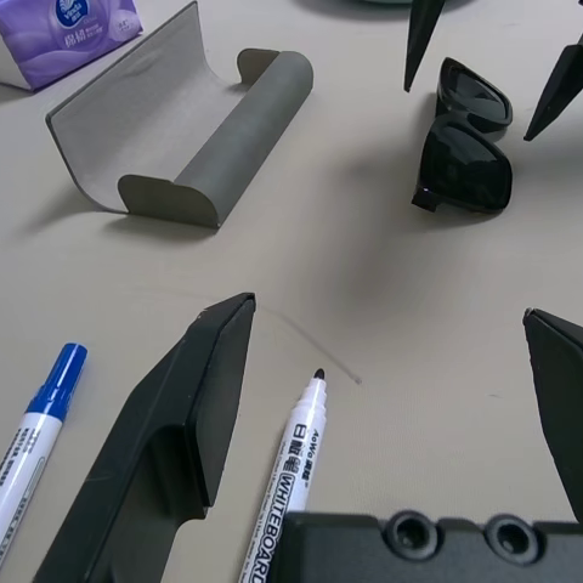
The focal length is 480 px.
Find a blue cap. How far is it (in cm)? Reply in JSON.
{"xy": [50, 401], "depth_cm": 18.6}
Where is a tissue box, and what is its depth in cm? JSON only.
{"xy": [23, 43], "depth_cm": 34.7}
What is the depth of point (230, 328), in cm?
10.4
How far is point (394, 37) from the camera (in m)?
0.408
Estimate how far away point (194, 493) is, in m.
0.086
